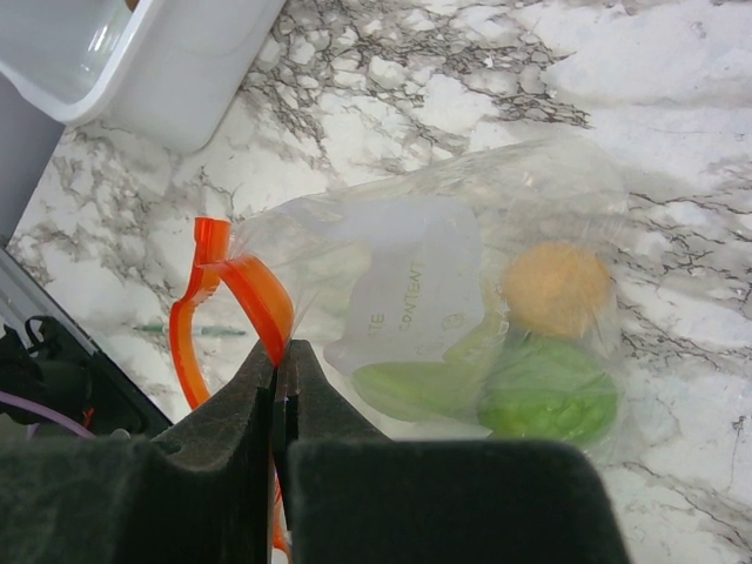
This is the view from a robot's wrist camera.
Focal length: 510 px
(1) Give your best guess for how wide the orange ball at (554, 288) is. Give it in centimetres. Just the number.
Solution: 6.4
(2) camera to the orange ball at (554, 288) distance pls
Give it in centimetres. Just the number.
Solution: 29.5
